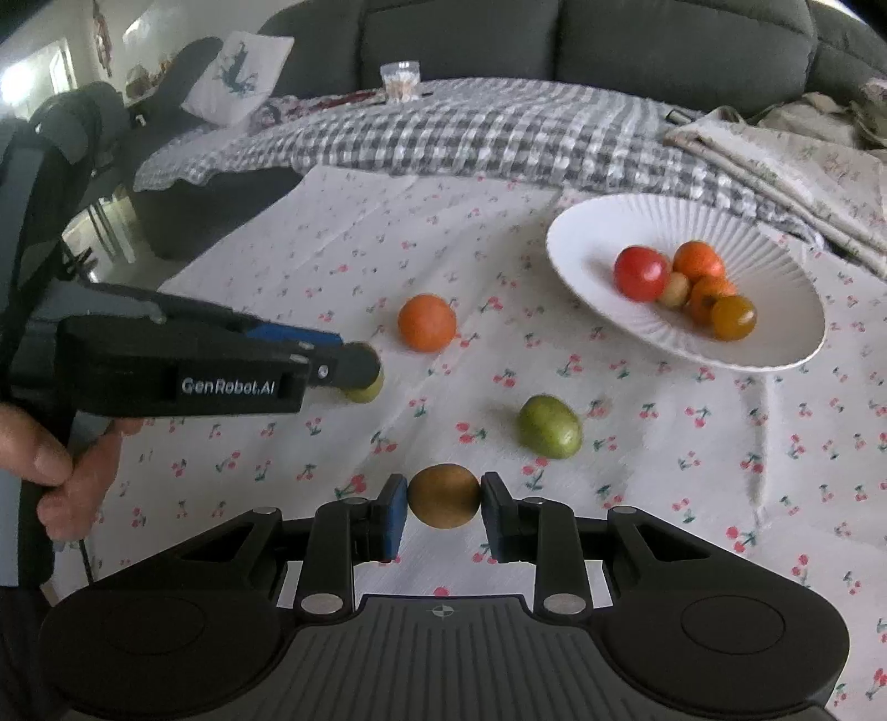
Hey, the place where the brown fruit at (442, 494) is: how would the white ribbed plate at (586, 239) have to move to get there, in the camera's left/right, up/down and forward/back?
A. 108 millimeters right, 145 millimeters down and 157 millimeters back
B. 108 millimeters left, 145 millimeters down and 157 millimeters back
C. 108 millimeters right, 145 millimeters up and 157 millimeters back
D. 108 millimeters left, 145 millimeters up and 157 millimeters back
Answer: B
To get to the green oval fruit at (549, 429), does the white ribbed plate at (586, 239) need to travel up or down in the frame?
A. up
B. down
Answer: B
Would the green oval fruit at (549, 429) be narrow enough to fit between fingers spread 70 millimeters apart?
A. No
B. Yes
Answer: B
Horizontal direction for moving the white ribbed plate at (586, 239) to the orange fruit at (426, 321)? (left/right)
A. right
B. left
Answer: B
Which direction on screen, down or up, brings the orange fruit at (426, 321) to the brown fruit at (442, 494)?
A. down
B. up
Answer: A
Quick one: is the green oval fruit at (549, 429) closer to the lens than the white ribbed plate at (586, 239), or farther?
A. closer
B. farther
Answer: A
